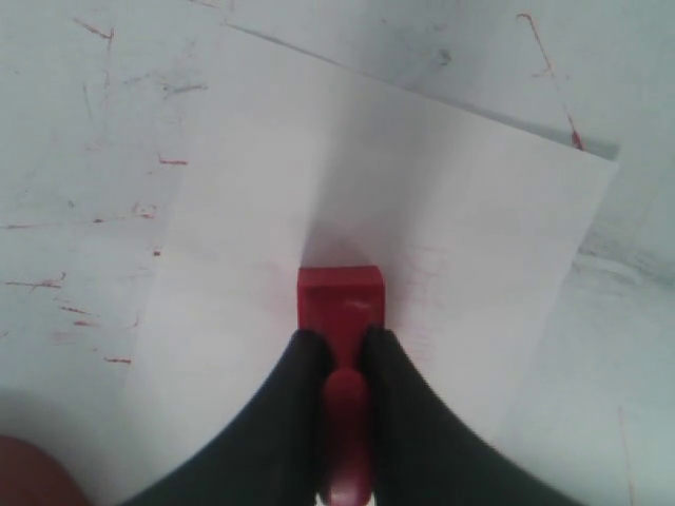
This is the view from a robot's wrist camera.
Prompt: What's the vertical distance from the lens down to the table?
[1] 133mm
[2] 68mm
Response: 1

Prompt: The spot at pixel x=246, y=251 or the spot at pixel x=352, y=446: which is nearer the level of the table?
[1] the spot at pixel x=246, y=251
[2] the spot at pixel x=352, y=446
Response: 1

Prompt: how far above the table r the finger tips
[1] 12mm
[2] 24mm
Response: 2

